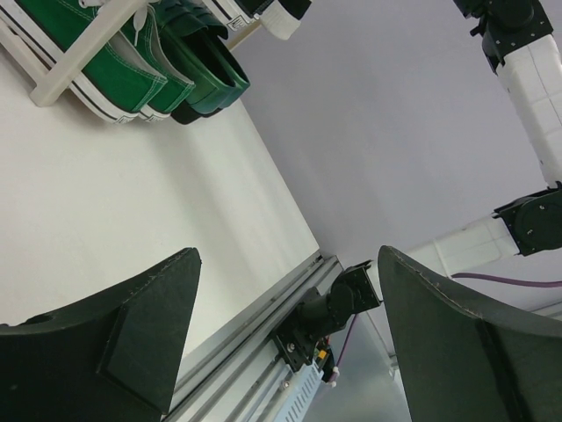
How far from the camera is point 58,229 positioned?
0.308 m

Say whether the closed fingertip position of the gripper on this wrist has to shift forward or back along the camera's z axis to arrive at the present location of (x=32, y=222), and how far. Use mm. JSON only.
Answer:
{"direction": "forward", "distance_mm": 142}

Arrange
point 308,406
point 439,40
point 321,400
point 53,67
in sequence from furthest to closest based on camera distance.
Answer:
point 439,40
point 321,400
point 308,406
point 53,67

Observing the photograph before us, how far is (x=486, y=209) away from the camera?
731mm

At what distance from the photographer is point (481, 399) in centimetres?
7.0

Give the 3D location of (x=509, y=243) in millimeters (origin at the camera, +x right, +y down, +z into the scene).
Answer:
(279, 40, 422)

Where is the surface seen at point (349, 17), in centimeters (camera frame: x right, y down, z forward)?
(14.2, -43.4, 76.1)

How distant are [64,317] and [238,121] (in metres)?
0.732

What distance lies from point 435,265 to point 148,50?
0.458m

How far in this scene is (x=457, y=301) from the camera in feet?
0.277

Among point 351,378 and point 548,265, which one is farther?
point 548,265

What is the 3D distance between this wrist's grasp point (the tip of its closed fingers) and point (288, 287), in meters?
0.489

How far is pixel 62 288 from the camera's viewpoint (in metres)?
0.288

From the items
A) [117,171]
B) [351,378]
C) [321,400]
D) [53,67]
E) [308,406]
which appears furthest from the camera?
[351,378]

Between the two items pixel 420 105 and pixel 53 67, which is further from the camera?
pixel 420 105

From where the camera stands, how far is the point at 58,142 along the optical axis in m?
0.350

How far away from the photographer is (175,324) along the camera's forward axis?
118mm

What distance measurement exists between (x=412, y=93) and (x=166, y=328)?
0.764 m

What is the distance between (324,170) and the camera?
0.835 metres

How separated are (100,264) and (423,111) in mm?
686

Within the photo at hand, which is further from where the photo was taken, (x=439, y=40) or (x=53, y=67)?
(x=439, y=40)

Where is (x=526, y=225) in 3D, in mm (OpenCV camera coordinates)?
(290, 17, 408)

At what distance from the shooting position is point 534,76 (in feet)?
1.304

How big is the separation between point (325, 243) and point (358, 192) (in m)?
0.155

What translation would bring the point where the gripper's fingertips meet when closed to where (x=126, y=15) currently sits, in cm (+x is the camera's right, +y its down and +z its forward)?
(-14.4, -19.5, 15.4)

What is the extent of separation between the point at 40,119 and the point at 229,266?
285 millimetres

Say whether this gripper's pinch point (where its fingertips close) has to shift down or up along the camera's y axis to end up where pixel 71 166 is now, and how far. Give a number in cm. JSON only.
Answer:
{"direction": "up", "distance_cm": 6.5}
